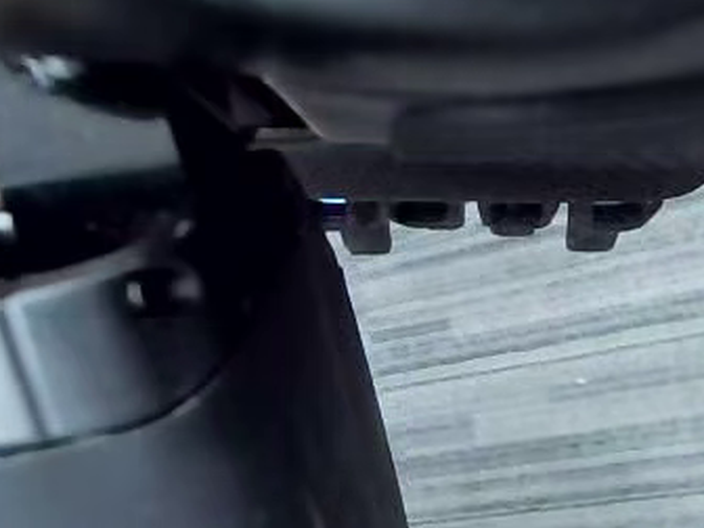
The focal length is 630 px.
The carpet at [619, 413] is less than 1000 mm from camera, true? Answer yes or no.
yes
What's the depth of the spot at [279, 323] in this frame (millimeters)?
52 mm
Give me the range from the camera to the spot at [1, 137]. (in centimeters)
5.2 cm
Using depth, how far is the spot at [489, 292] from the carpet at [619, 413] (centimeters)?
17.4 cm
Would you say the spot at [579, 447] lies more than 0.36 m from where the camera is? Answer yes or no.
yes
